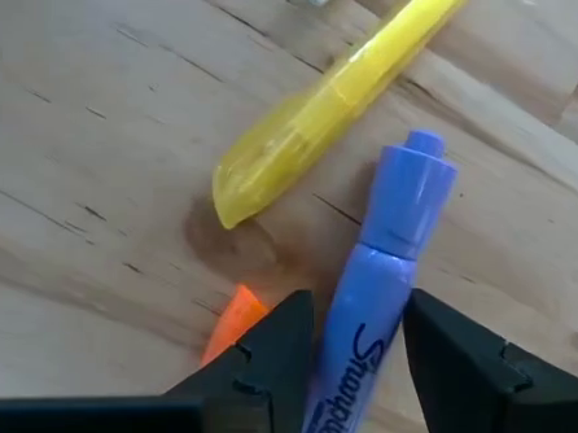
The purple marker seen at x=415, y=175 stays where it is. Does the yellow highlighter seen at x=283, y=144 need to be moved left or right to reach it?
right

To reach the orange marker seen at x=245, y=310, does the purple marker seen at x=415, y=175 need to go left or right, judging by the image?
left

